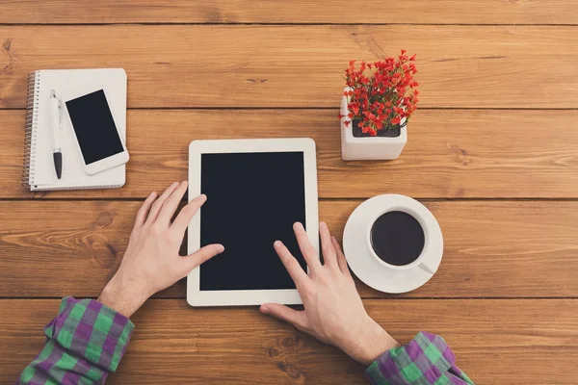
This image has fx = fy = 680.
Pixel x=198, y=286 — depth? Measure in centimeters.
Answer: 95.7 centimeters
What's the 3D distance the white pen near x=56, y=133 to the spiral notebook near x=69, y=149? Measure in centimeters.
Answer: 3.0 centimeters
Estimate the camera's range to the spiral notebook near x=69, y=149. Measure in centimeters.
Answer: 99.6 centimeters
